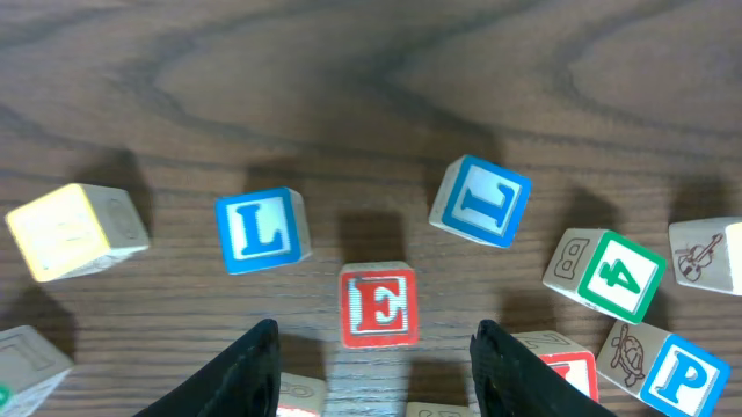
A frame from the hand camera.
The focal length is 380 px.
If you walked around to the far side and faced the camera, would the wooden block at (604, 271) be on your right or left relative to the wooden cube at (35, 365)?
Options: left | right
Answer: left
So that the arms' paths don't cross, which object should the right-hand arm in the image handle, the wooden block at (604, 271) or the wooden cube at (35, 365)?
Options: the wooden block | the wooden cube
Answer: the wooden block
